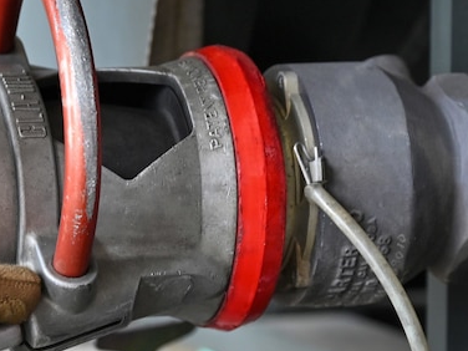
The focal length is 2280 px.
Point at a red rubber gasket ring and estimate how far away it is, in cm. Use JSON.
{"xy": [250, 187], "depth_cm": 120.6}
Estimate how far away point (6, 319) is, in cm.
118.1
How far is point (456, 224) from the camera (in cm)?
125.0
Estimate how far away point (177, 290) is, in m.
1.23
